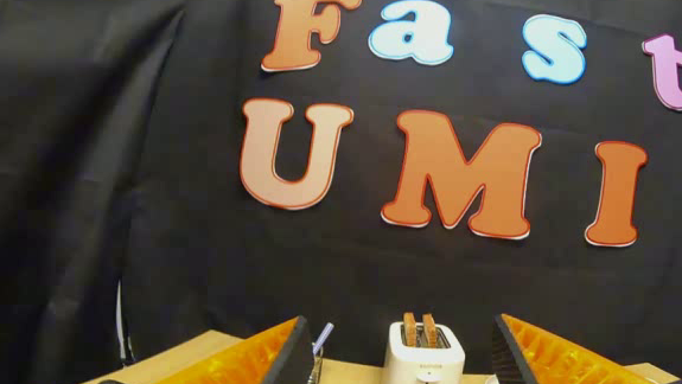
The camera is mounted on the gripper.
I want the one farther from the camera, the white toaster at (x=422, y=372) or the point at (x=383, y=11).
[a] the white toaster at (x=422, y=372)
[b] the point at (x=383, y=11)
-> [b]
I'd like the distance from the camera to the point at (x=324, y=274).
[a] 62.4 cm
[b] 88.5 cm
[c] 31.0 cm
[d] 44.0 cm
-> [b]
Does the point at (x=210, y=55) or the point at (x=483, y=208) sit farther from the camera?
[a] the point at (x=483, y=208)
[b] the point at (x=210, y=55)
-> [b]
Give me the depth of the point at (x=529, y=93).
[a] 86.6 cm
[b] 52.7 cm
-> [a]
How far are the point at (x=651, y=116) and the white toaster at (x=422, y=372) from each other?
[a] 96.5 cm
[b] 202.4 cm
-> [a]
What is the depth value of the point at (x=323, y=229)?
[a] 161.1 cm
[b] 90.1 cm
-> [b]
